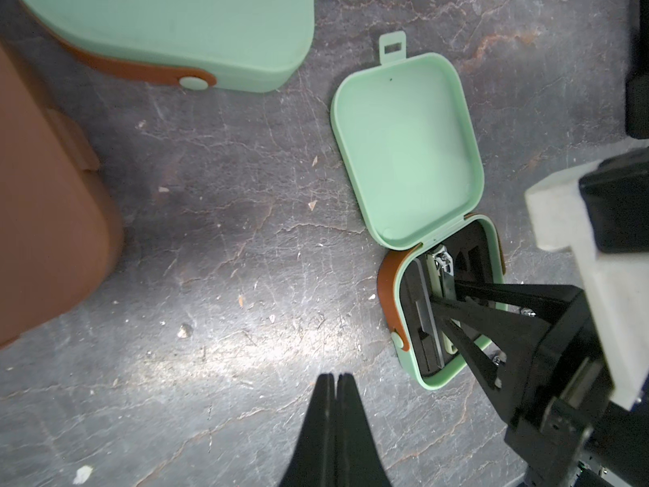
In a straight line, how far is the mint green case located at column 245, row 39 from the fingertips, in mm?
134 millimeters
Estimate the vertical offset, in the gripper's frame, from the end-effector axis to the brown case located at column 31, row 247. (in mm)
up: 44 millimeters
Estimate how far from the lens the brown case located at column 31, row 247 is. (in mm)
91 millimeters
L/R offset to the brown case located at column 31, row 247 from the tips, in mm?
left: 102 millimeters
